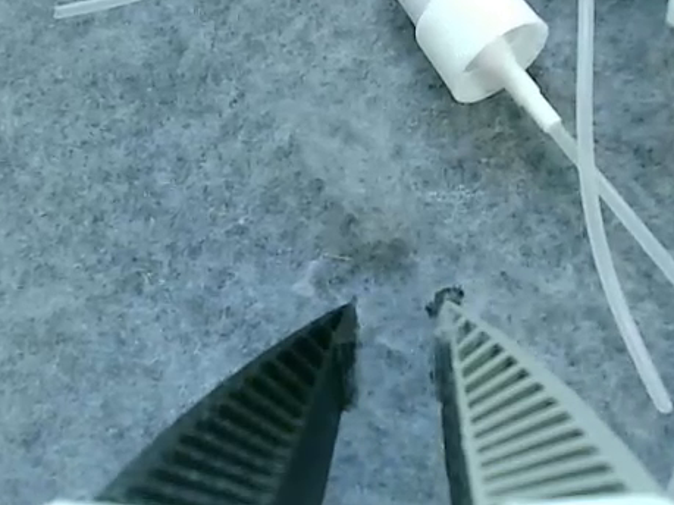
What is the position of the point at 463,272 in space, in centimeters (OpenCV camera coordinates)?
(2.6, 0.4, 13.7)

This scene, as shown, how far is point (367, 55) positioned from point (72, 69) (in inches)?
3.14

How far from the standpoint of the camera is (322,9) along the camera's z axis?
15.3 cm

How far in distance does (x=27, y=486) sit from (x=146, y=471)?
0.322 ft

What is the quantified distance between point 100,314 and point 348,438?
0.226 ft

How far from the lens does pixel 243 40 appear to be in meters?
0.159

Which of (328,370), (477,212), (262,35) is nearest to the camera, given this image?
(328,370)

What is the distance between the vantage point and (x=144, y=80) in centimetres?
16.7

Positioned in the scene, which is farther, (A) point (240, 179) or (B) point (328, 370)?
(A) point (240, 179)

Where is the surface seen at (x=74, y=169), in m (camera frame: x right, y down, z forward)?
(-0.066, -0.021, 0.172)

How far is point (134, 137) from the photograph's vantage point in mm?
167

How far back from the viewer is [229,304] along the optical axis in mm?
155

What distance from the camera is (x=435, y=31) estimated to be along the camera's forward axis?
0.423ft

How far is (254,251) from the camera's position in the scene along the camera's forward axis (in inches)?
6.06

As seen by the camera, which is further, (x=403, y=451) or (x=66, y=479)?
(x=66, y=479)

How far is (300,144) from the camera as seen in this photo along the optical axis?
0.152m

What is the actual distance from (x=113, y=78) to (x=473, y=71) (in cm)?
9.4

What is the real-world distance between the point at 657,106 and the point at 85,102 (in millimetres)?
135

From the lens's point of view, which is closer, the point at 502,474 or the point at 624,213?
the point at 502,474

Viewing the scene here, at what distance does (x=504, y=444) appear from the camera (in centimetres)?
9.4

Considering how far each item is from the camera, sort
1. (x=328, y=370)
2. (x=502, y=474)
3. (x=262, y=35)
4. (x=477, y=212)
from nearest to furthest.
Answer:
(x=502, y=474) → (x=328, y=370) → (x=477, y=212) → (x=262, y=35)

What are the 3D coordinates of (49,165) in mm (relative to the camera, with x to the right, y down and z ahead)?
(-74, -23, 175)

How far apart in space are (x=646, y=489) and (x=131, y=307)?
4.74 inches
